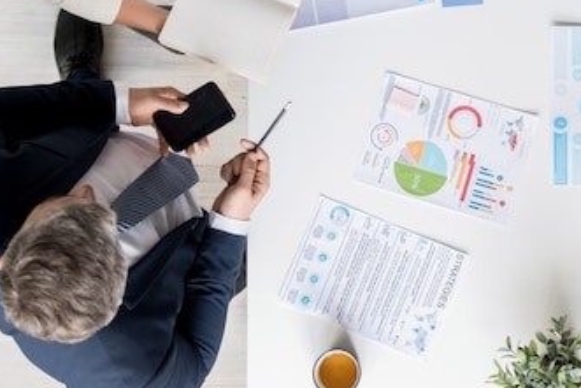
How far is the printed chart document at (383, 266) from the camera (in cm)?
155.7
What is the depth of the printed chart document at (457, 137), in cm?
156.1
